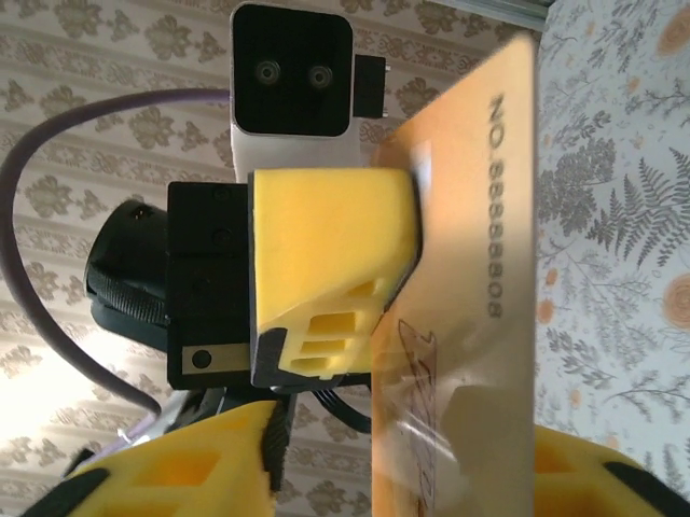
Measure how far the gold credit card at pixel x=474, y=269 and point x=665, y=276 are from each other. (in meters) 0.352 m.
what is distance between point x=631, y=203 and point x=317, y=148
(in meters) 0.342 m.
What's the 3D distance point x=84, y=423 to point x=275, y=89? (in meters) 0.770 m.
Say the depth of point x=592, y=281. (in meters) 0.402 m.
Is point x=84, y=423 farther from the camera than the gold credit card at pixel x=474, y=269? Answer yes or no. Yes.
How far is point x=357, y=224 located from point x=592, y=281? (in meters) 0.407 m.
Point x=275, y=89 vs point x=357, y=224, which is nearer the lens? Point x=357, y=224.
